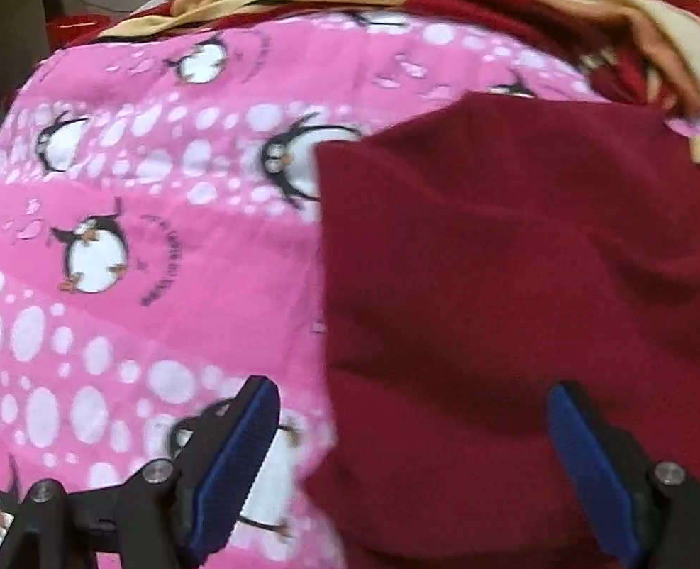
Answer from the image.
- distance from camera to the surface at (207, 473)?
Options: 1 cm | 2 cm | 8 cm | 4 cm
- 8 cm
- Quick one: the surface at (535, 9) or the surface at (593, 455), which is farther out from the camera?
Options: the surface at (535, 9) | the surface at (593, 455)
- the surface at (535, 9)
- Distance, the surface at (535, 9) to the surface at (593, 455)?
Options: 15 cm | 51 cm | 8 cm | 28 cm
- 28 cm
- Need depth of the surface at (322, 128) from the camera.
Options: 20 cm | 37 cm
- 20 cm
- Estimate how far from the lens the surface at (220, 190) is.
Options: 5 cm | 20 cm | 10 cm
- 20 cm
